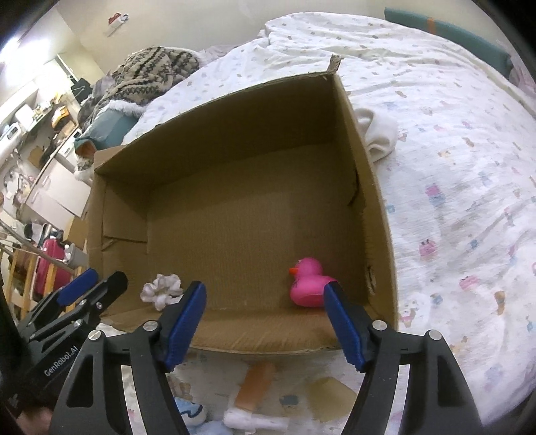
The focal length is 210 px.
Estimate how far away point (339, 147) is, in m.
0.184
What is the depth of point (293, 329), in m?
0.137
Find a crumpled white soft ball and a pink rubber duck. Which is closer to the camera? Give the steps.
Crumpled white soft ball: at (161, 288), depth ≈ 21.0 cm
Pink rubber duck: at (310, 283), depth ≈ 16.4 cm
Depths: 16.4 < 21.0
Answer: pink rubber duck
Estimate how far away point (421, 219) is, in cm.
18.4
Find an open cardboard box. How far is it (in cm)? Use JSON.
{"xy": [235, 110], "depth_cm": 15.1}
